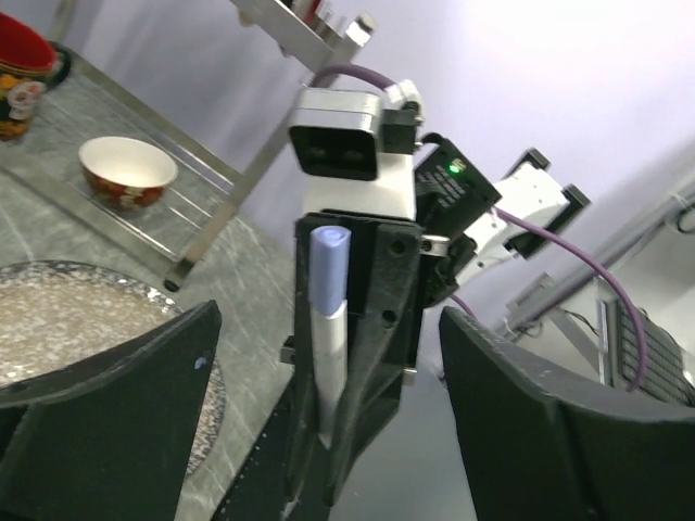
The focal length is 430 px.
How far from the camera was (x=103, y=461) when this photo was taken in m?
0.081

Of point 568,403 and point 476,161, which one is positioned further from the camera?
point 476,161

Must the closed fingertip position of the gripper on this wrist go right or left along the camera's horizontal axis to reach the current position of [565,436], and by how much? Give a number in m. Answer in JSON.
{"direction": "right", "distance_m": 0.039}

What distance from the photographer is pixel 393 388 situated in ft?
0.722

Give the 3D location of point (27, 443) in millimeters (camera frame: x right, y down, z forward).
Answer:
(-47, 27, 62)

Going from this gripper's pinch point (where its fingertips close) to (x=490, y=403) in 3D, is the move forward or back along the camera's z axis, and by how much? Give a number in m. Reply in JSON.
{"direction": "back", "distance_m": 0.052}

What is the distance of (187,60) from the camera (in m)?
0.807

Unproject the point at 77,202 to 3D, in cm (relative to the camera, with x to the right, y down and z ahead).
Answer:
(-33.9, -7.7, 53.2)

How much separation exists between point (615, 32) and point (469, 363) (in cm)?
80.4

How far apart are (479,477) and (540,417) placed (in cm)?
4.3

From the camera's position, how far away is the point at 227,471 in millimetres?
448

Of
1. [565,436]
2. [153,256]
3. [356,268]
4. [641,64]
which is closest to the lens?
[565,436]

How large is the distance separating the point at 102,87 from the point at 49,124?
0.140 m

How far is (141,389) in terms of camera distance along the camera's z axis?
9.5 centimetres

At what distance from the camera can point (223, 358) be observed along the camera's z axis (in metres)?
0.552

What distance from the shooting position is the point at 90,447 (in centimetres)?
7.7

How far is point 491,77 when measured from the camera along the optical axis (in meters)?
0.728

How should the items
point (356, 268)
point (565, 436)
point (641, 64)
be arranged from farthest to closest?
point (641, 64)
point (356, 268)
point (565, 436)

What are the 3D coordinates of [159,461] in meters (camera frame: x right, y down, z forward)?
(-0.046, 0.049, 0.105)

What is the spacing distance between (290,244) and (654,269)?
0.736m

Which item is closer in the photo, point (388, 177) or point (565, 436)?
point (565, 436)

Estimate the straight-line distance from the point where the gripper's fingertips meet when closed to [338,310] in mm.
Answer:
6

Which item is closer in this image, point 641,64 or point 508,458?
point 508,458

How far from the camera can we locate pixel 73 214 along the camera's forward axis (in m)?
0.546

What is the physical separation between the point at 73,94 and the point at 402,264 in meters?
0.759

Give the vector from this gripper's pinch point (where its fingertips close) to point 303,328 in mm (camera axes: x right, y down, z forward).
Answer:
(-14, 13, 49)

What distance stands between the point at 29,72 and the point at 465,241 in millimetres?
516
